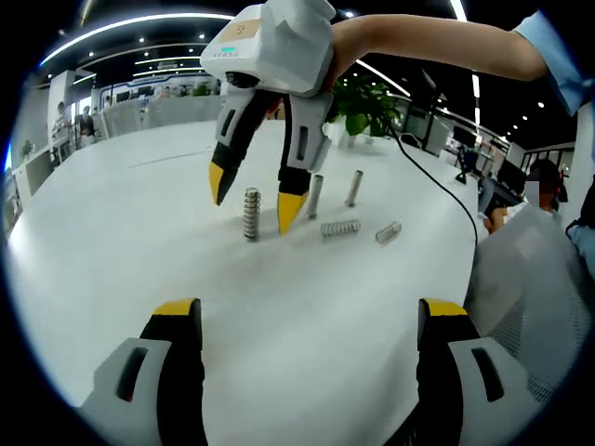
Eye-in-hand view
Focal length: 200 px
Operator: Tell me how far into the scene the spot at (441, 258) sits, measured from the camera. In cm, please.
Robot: 23.6cm
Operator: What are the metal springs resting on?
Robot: A white table
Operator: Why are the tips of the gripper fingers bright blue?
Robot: The fingertips are yellow, not blue.
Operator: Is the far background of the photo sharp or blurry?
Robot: Blurry
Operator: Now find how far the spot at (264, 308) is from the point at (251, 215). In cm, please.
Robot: 9.1cm
